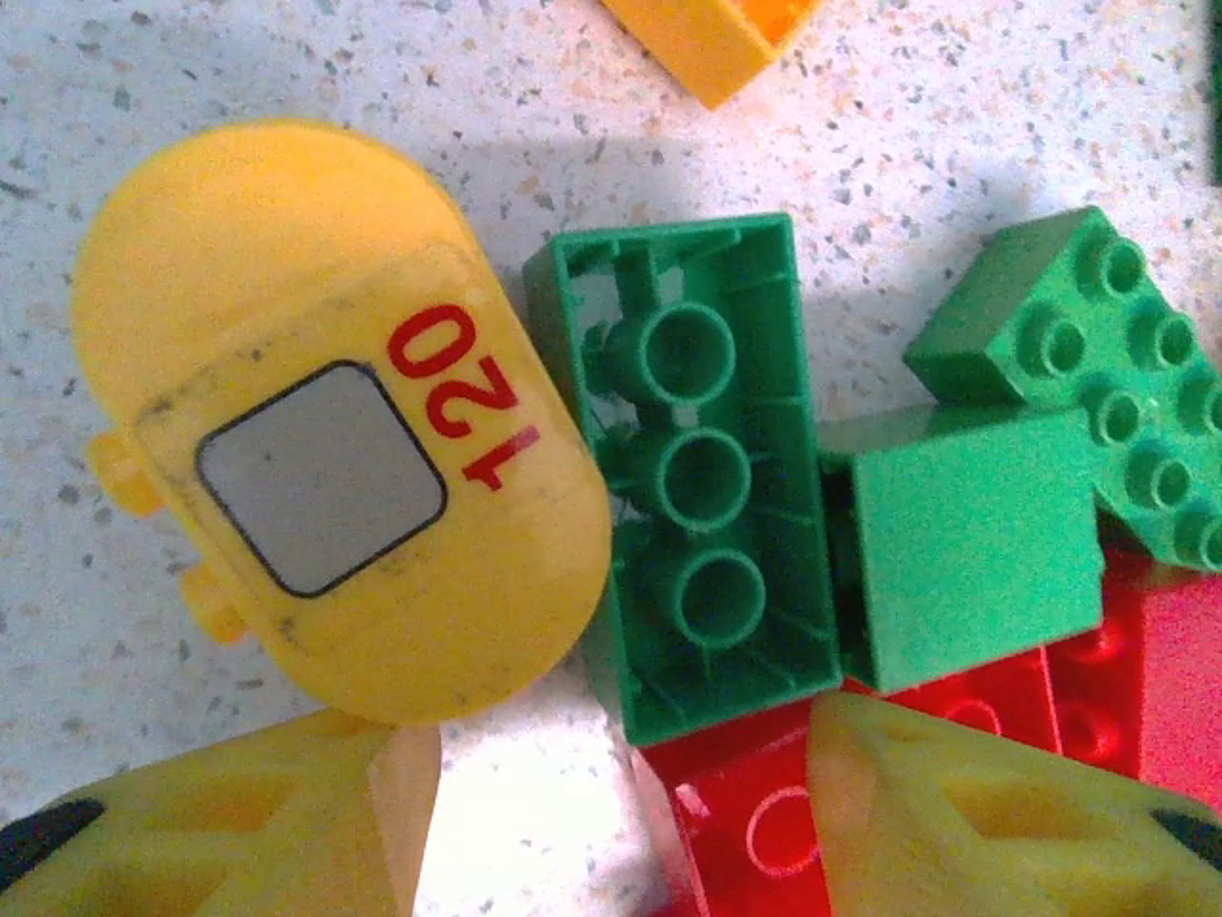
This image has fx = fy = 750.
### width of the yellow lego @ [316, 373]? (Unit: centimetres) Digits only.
3.6

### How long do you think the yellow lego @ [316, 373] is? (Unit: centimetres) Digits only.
6.0

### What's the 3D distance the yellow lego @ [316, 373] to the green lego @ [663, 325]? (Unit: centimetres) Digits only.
4.6

